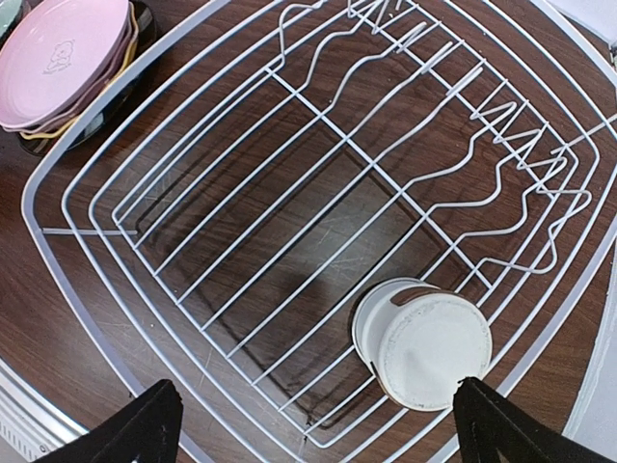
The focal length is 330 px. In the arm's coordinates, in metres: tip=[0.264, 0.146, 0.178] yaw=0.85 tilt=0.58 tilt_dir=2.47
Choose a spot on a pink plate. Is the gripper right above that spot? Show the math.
Pink plate: at (65, 42)
Going straight down, the gripper lands at: (324, 330)
Error right in the picture ~ -0.282 m
Error up in the picture ~ 0.292 m
Picture right, in the arm's axes = (cos(yaw), sin(yaw)) = (cos(0.85), sin(0.85)) = (0.660, 0.751)
Picture up, in the arm's axes = (-sin(yaw), cos(yaw)) = (-0.751, 0.660)
Move = error right * picture right + error up * picture up = -0.282 * (0.660, 0.751) + 0.292 * (-0.751, 0.660) = (-0.405, -0.019) m
Goal = tip + move = (0.264, 0.146) + (-0.405, -0.019) = (-0.141, 0.127) m
Distance to move = sqrt((-0.405)**2 + (-0.019)**2) = 0.405 m
Lined up (within 0.02 m)? 0.405 >= 0.02, so no
